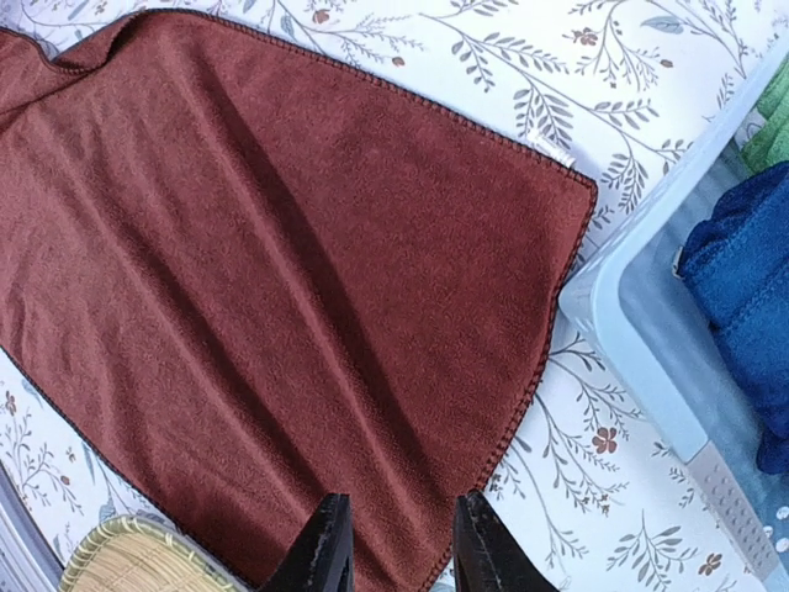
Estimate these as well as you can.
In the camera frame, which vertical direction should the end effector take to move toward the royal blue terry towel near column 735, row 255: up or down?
up
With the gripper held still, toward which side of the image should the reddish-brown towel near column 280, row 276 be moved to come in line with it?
right
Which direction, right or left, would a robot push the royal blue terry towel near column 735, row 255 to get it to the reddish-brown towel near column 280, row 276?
left
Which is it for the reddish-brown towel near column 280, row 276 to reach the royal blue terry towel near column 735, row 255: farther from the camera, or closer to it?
closer
